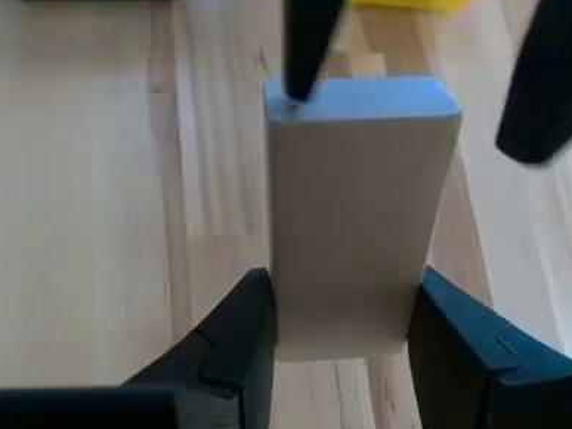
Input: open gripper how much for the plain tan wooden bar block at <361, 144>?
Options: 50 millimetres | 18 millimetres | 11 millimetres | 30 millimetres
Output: 30 millimetres
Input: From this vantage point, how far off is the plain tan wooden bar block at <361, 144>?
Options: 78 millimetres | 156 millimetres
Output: 78 millimetres
